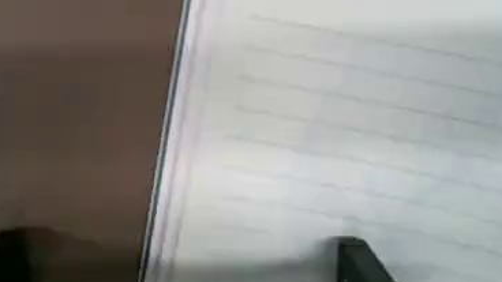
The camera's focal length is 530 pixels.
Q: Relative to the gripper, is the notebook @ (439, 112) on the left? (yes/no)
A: no
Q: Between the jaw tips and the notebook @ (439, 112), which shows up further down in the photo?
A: the jaw tips
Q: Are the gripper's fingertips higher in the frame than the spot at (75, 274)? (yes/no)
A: yes
